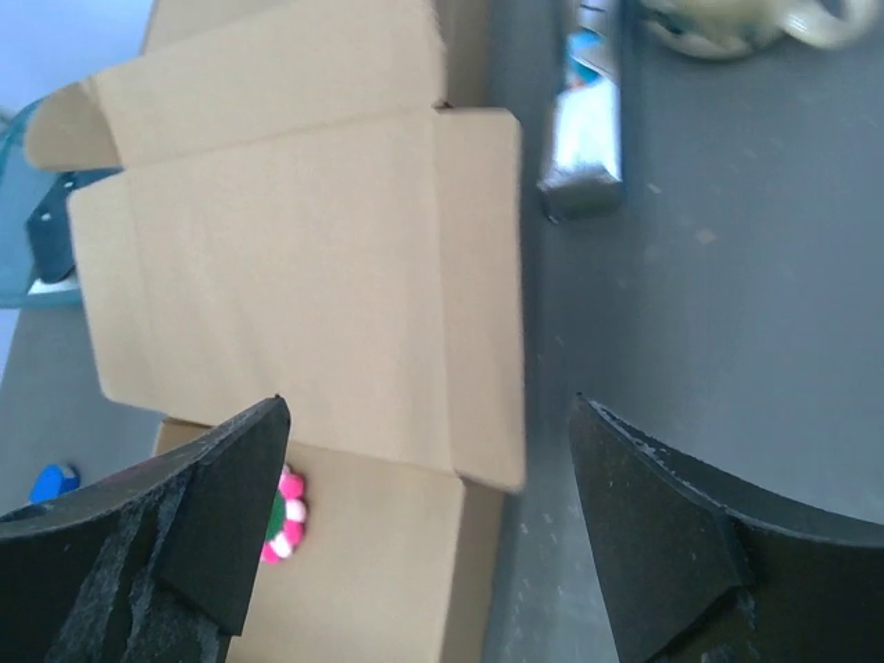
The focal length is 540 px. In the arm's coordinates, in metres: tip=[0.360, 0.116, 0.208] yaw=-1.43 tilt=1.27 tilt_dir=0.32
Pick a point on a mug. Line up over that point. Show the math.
Mug: at (705, 28)
Spot straight below the gripper: (597, 472)
Error right in the image ≈ 0.093 m
Error up in the image ≈ 0.223 m
Image right, in the arm's axes = (cos(yaw), sin(yaw)) = (cos(-1.43), sin(-1.43)) = (0.140, -0.990)
Image up, in the arm's axes = (-sin(yaw), cos(yaw)) = (0.990, 0.140)
Move = error right × image right + error up × image up = 0.093 × (0.140, -0.990) + 0.223 × (0.990, 0.140) = (0.234, -0.061) m
Goal = tip + move = (0.360, 0.116) + (0.234, -0.061) = (0.594, 0.055) m
Length of the move = √(0.234² + (-0.061)²) = 0.242 m
Lined up to begin with (within 0.02 m)? 0.242 ≥ 0.02, so no
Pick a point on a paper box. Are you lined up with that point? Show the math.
Paper box: at (301, 238)
Spot straight below the gripper: (597, 472)
Error right in the image ≈ -0.127 m
Error up in the image ≈ 0.125 m
Image right, in the arm's axes = (cos(yaw), sin(yaw)) = (cos(-1.43), sin(-1.43)) = (0.140, -0.990)
Image up, in the arm's axes = (-sin(yaw), cos(yaw)) = (0.990, 0.140)
Move = error right × image right + error up × image up = -0.127 × (0.140, -0.990) + 0.125 × (0.990, 0.140) = (0.106, 0.143) m
Goal = tip + move = (0.360, 0.116) + (0.106, 0.143) = (0.466, 0.259) m
Length of the move = √(0.106² + 0.143²) = 0.178 m
Lined up (within 0.02 m)? 0.178 ≥ 0.02, so no
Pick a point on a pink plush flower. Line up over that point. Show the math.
Pink plush flower: at (283, 535)
Spot straight below the gripper: (597, 472)
Error right in the image ≈ -0.222 m
Error up in the image ≈ -0.035 m
Image right, in the arm's axes = (cos(yaw), sin(yaw)) = (cos(-1.43), sin(-1.43)) = (0.140, -0.990)
Image up, in the arm's axes = (-sin(yaw), cos(yaw)) = (0.990, 0.140)
Move = error right × image right + error up × image up = -0.222 × (0.140, -0.990) + (-0.035) × (0.990, 0.140) = (-0.066, 0.215) m
Goal = tip + move = (0.360, 0.116) + (-0.066, 0.215) = (0.294, 0.331) m
Length of the move = √((-0.066)² + 0.215²) = 0.225 m
Lined up to begin with (within 0.02 m)? 0.225 ≥ 0.02, so no
